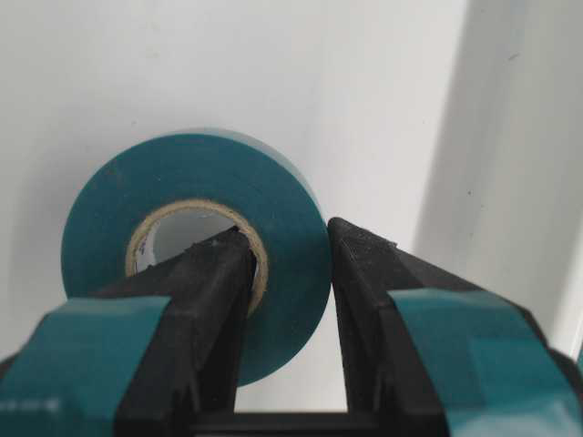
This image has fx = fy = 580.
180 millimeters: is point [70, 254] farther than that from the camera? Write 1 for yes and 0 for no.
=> 0
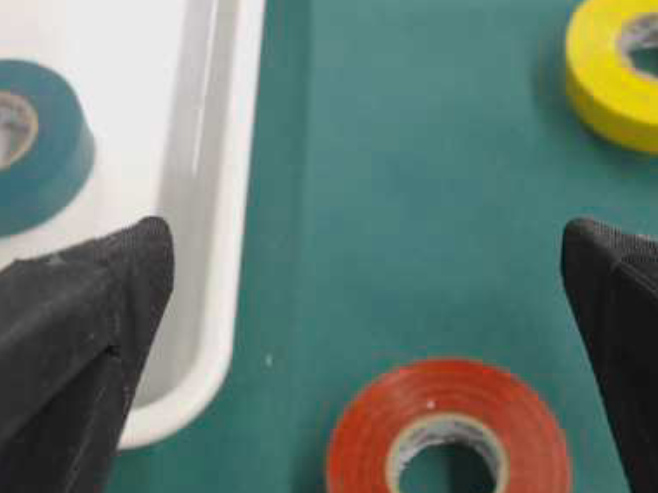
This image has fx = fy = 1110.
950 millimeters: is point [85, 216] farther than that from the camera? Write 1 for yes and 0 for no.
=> 0
